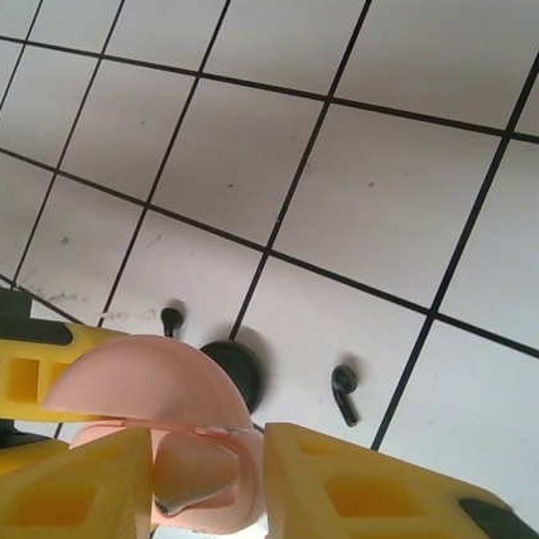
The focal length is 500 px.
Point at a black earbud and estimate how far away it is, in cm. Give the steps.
Location: (343, 391)
Opposite edges: (343, 364), (345, 423)
Span in the image = sqrt((345 - 343)^2 + (423 - 364)^2) = 59 px
Real span: about 3.2 cm
Distance from the camera = focal length * real span / span in the image = 500 * 3.2 / 59 = 27.1 cm
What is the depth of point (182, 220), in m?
0.34
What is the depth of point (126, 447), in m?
0.08
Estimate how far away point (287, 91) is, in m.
0.32
